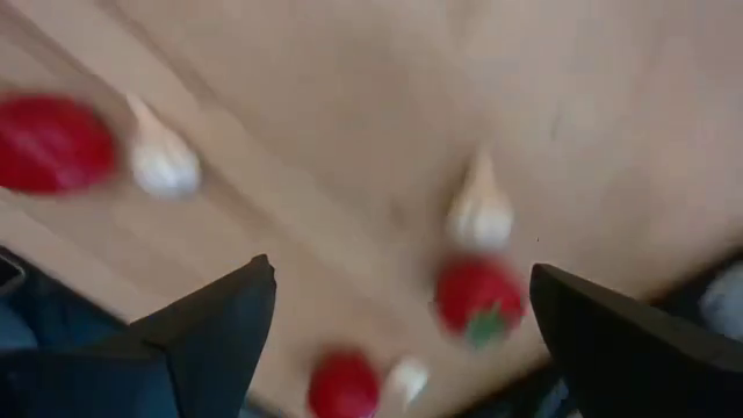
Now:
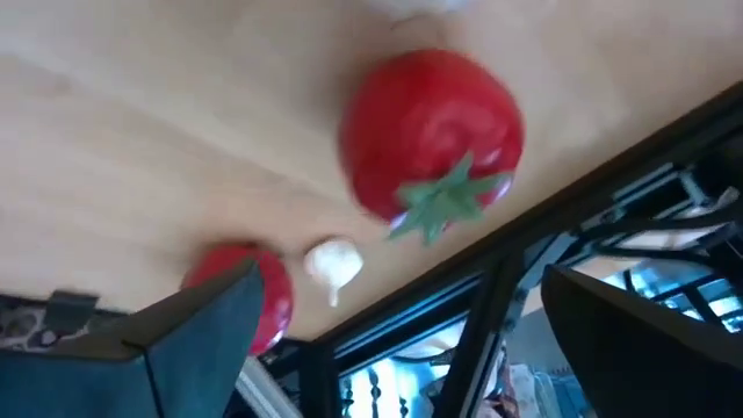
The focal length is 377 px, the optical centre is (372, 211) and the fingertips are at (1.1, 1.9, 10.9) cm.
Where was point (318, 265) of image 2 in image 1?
[398, 379]
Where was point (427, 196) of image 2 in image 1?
[481, 315]
